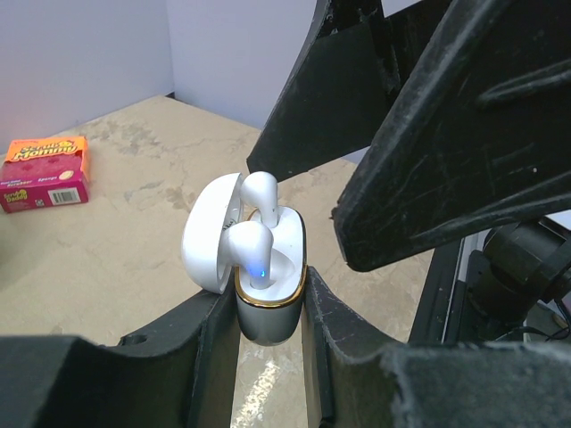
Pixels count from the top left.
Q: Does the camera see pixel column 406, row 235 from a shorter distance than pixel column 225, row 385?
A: Yes.
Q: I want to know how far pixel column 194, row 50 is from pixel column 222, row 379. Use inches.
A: 33.4 in.
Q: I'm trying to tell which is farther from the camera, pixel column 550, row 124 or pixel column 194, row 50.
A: Pixel column 194, row 50.
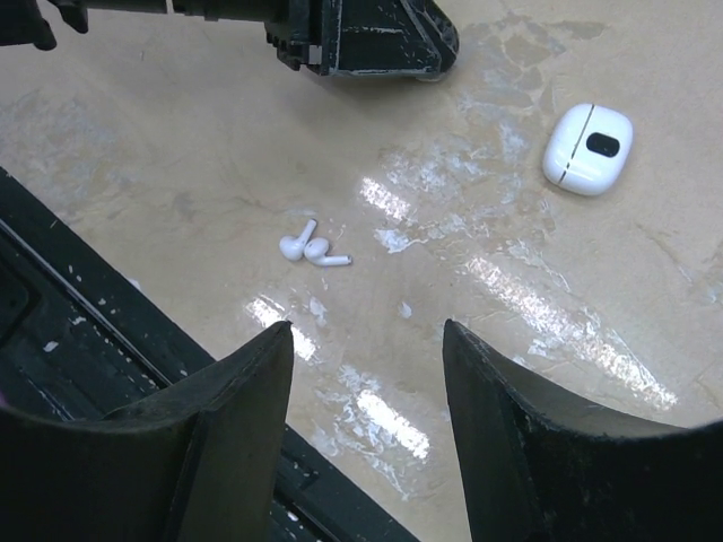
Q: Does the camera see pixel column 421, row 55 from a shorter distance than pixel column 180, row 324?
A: Yes.
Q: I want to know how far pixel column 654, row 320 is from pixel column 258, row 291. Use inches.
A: 9.9 in.
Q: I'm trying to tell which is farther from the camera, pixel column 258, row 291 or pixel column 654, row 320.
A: Pixel column 258, row 291.
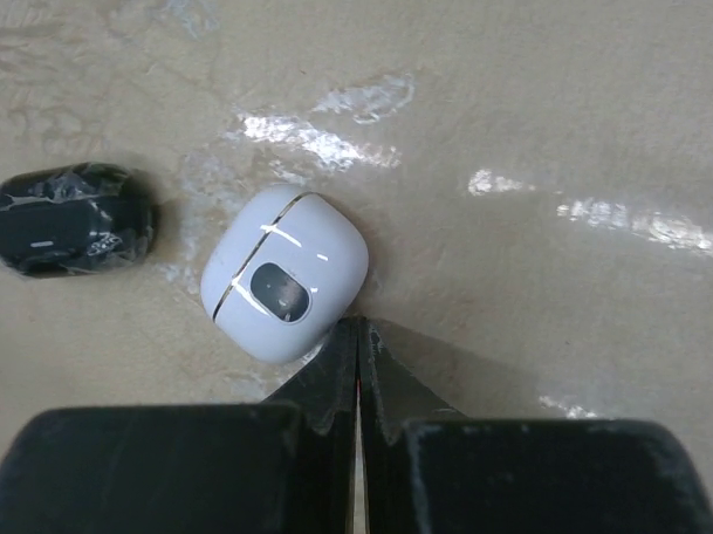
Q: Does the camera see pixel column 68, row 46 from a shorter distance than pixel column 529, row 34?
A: No.
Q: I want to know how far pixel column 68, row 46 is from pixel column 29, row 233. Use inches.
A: 3.0 in.
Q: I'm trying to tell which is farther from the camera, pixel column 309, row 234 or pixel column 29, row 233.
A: Pixel column 29, row 233.
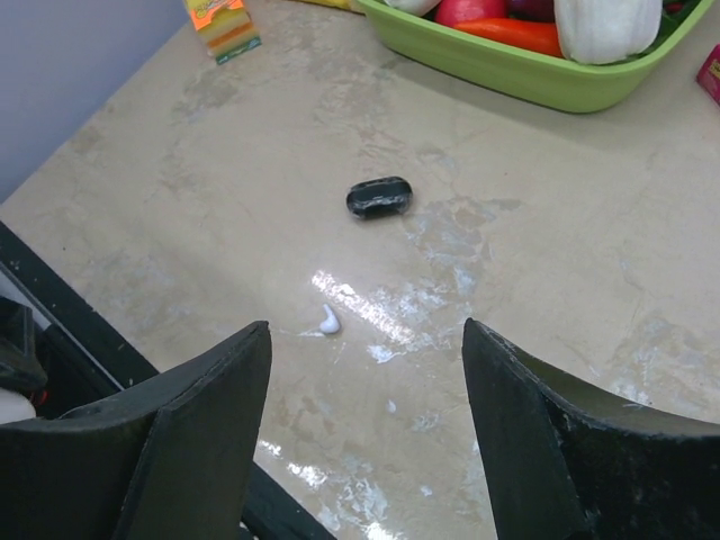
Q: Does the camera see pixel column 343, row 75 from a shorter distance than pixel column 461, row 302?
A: No.
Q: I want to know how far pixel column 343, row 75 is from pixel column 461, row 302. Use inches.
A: 12.9 in.
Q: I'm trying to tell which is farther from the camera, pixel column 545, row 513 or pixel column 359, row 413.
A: Pixel column 359, row 413.
